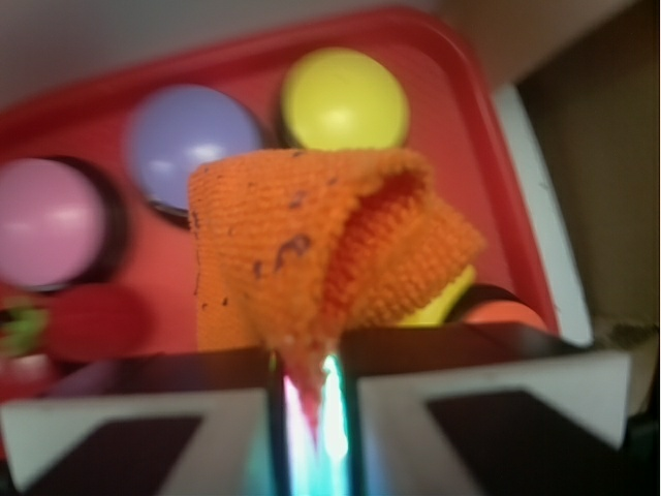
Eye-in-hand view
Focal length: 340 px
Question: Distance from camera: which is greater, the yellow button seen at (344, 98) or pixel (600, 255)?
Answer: Pixel (600, 255)

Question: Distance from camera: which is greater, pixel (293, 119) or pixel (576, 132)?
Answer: Pixel (576, 132)

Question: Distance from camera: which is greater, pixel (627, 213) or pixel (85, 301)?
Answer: Pixel (627, 213)

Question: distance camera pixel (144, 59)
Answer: About 19 cm

